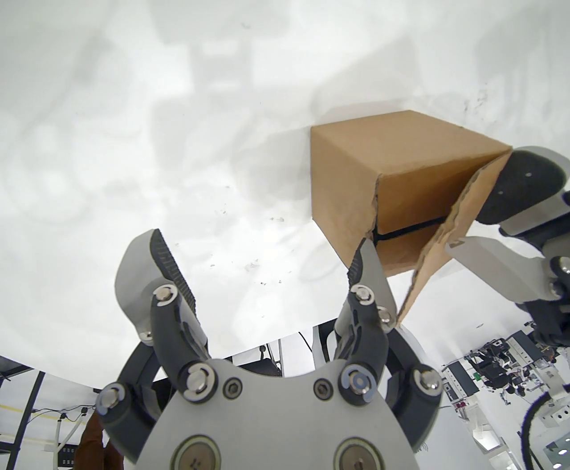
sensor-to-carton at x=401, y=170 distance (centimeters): 9.5
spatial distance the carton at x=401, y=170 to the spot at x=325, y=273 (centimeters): 18.7
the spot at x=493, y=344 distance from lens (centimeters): 408.1
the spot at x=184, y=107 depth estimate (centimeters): 12.3
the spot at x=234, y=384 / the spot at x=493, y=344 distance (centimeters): 641.3
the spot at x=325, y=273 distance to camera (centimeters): 26.7
